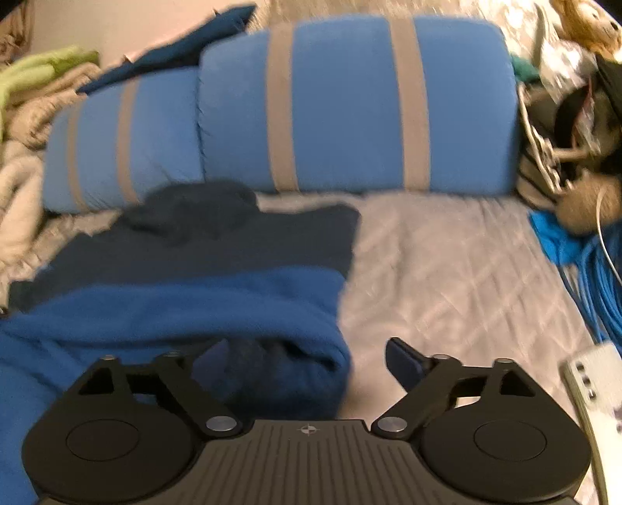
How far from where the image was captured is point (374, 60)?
0.344 m

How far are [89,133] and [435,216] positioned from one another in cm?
76.0

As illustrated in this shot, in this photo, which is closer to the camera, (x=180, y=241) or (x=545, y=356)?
(x=545, y=356)

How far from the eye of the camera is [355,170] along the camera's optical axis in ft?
1.400

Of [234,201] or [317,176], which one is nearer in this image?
[234,201]

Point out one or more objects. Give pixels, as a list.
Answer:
- blue fleece (186, 303)

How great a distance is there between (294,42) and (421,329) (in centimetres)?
46.6

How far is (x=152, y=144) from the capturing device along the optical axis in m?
0.495

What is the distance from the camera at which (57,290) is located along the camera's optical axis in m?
0.282

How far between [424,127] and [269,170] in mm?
261

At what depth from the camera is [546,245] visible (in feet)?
0.920

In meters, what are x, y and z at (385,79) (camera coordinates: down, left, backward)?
(-0.286, -0.118, -0.350)

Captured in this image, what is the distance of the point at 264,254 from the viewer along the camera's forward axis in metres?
0.324

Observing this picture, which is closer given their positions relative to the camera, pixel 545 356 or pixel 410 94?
pixel 545 356

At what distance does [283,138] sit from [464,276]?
1.115 feet

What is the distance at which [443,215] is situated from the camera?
0.352 meters

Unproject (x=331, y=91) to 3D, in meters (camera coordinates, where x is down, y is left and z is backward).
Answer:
(-0.275, -0.039, -0.382)

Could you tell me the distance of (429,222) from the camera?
33.9cm
